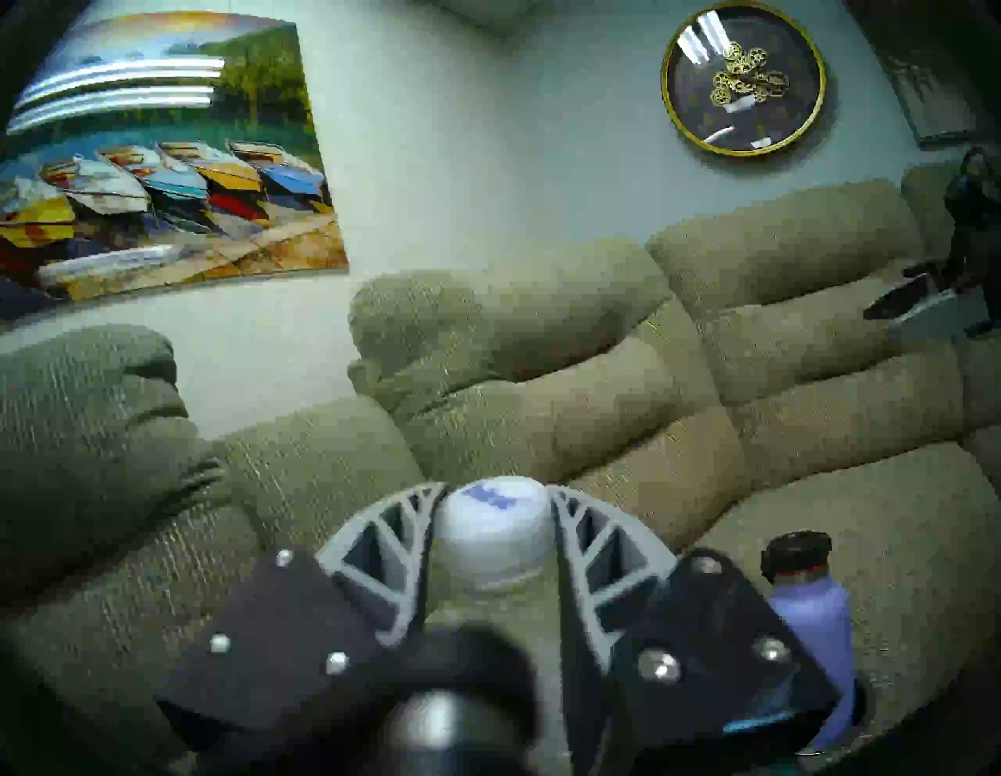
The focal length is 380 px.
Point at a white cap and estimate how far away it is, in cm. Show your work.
Position in the image: (495, 526)
Edge pixels: (484, 479), (505, 587)
Apparent size = sqrt((505 - 484)^2 + (587 - 479)^2) = 110 px
Actual size: about 3.2 cm
Distance = focal length * actual size / apparent size = 380 * 3.2 / 110 = 11.1 cm
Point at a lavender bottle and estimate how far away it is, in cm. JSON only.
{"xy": [808, 599], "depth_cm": 24.9}
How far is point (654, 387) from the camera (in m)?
0.750
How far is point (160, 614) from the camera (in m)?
0.278
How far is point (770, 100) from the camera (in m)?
1.039
